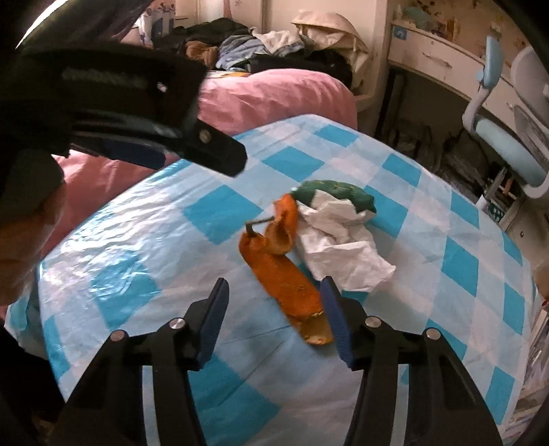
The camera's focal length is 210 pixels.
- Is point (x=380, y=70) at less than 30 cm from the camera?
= Nope
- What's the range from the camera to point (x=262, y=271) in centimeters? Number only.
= 13.7
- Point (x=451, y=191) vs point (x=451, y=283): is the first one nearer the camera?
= Nope
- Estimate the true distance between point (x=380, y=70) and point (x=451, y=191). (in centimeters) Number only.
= 71.0
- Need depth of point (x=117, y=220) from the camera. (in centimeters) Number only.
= 17.0
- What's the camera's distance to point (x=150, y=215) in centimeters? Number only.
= 17.8
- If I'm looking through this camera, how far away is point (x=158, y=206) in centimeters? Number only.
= 18.5
